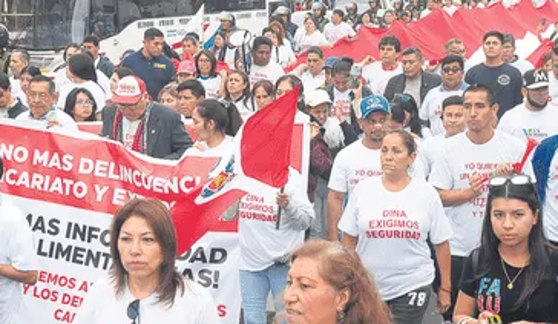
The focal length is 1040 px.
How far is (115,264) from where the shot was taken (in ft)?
12.3

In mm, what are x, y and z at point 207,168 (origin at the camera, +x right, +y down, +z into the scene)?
(-431, 37, 6292)

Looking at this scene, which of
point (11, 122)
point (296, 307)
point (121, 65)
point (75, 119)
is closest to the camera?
point (296, 307)

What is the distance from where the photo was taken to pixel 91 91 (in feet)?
31.0

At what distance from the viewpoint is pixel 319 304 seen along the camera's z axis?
10.0 feet

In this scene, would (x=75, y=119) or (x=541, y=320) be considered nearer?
(x=541, y=320)

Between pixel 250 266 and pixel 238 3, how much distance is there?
22.1m

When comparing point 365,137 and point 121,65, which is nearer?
point 365,137

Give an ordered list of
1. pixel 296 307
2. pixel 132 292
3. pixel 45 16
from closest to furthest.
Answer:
pixel 296 307 → pixel 132 292 → pixel 45 16

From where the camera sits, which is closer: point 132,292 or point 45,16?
point 132,292

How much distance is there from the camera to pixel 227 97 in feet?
29.5

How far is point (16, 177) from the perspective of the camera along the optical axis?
7.13 meters

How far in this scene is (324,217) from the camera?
8.66m

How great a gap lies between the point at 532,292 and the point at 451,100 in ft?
9.14

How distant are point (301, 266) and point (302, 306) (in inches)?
5.3

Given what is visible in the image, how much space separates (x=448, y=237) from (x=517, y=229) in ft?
4.34

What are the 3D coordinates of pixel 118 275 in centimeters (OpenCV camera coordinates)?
(-57, 40, 372)

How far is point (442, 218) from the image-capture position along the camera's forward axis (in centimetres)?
532

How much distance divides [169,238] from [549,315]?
151 centimetres

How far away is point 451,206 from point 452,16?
1080 centimetres

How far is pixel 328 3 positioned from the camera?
43668 millimetres

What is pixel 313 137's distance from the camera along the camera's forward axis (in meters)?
7.29

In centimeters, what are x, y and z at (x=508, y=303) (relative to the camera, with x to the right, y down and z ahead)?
(89, 55, 403)
